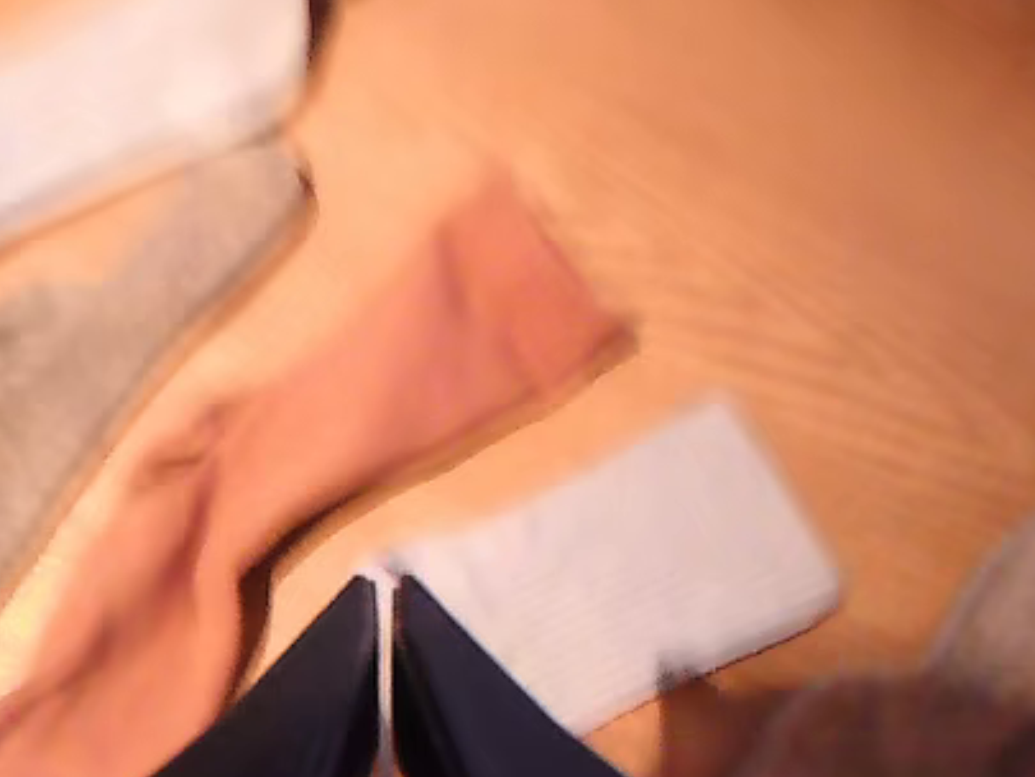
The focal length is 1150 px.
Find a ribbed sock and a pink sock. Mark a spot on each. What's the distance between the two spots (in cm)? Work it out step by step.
Ribbed sock: pixel (629, 568), depth ≈ 35.2 cm
Pink sock: pixel (300, 469), depth ≈ 34.5 cm
Gap in the image plane ≈ 10.5 cm
Depth gap = 35.2 - 34.5 = 0.7 cm
Distance = sqrt(gap in the image plane^2 + depth gap^2) = sqrt(10.5^2 + 0.7^2) = 10.5 cm
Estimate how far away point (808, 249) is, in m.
0.394
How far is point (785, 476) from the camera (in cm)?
36.8
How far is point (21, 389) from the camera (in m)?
0.381
